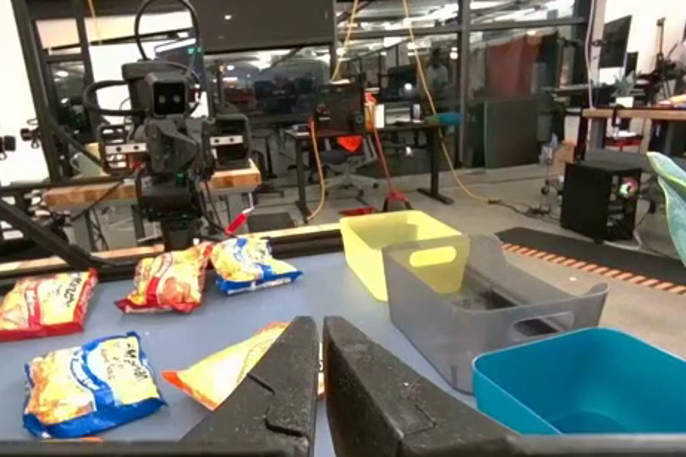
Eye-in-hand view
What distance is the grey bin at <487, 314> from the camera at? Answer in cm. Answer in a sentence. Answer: The depth is 37.2 centimetres.
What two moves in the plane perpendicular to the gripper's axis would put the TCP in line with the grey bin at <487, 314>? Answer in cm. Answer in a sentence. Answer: To line the gripper up with the grey bin at <487, 314> in its own frame, it should move 14.7 centimetres to the right and 11.6 centimetres down.
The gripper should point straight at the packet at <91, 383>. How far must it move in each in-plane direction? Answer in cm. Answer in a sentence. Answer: Move the gripper 17.4 centimetres to the left and 19.0 centimetres down.
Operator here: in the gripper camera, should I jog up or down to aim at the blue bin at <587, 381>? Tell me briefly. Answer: Down.
